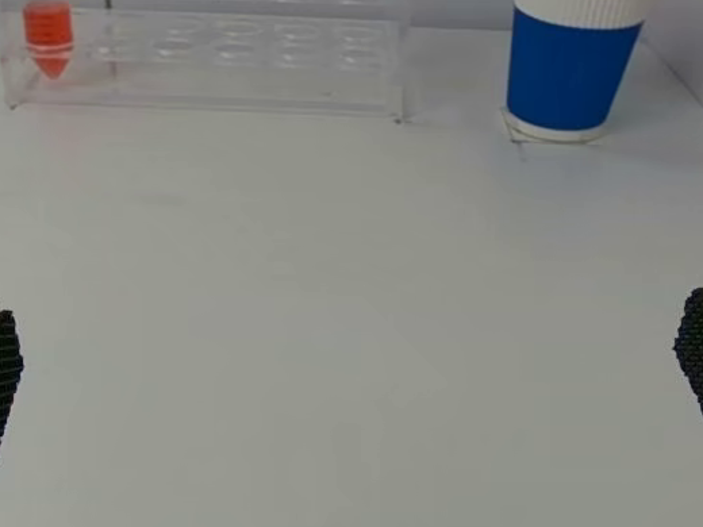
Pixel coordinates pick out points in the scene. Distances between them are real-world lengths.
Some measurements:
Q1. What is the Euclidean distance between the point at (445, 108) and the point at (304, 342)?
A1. about 25.3 centimeters

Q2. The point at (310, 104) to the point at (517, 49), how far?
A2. about 12.3 centimeters

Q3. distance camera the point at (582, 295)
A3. about 39.5 centimeters

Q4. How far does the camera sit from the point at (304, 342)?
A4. about 35.1 centimeters

